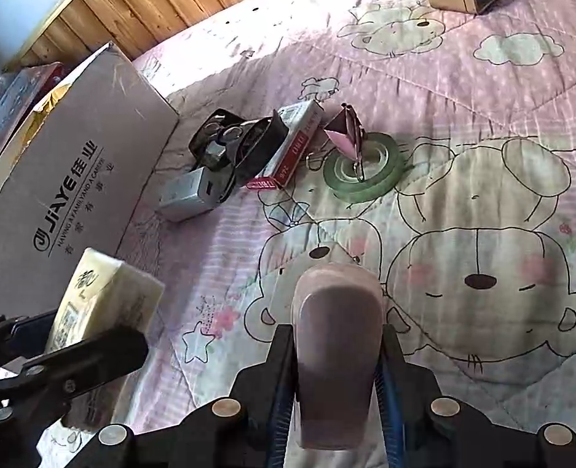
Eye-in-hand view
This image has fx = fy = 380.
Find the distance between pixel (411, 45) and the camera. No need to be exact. 27 centimetres.
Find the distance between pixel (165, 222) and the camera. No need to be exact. 30 centimetres.
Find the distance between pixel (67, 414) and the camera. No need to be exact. 13 centimetres.
